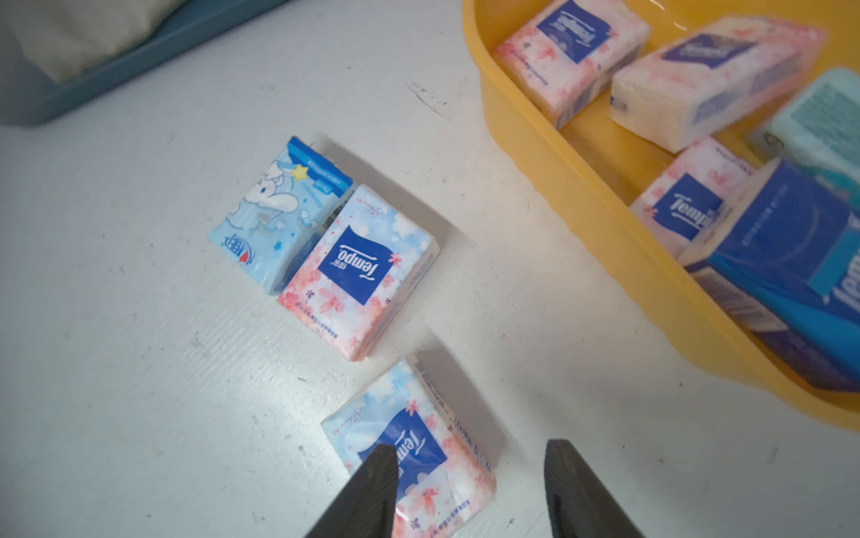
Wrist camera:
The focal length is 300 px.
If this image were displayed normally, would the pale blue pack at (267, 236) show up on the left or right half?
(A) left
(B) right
(A)

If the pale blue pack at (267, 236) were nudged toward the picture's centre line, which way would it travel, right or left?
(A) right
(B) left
(A)

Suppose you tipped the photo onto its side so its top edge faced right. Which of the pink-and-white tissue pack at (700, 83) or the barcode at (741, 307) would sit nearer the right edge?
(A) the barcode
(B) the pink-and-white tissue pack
(B)

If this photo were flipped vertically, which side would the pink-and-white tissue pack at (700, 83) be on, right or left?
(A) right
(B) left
(A)

